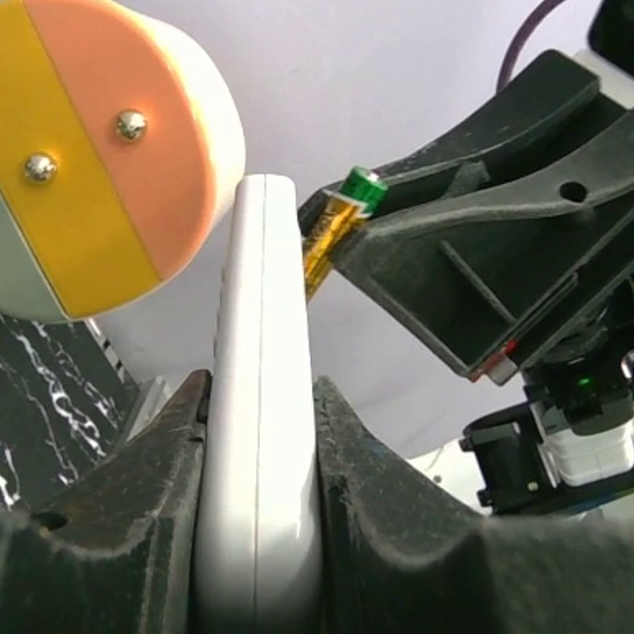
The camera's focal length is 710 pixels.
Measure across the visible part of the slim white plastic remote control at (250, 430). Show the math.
Physical size: about 1.6 cm
Endpoints: (205, 429), (314, 432)
Size in pixels = sqrt((314 - 205)^2 + (432 - 429)^2) = 109 px
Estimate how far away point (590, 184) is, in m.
0.206
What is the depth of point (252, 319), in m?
0.127
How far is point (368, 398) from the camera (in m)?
0.863
